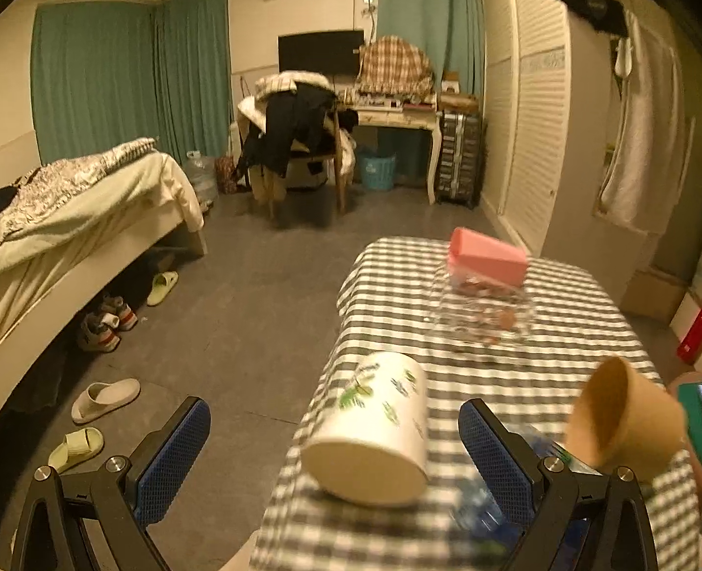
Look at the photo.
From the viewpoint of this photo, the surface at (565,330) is 283 mm away.
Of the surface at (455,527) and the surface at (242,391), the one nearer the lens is the surface at (455,527).
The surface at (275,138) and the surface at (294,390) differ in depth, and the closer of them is the surface at (294,390).
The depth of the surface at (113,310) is 930 mm.
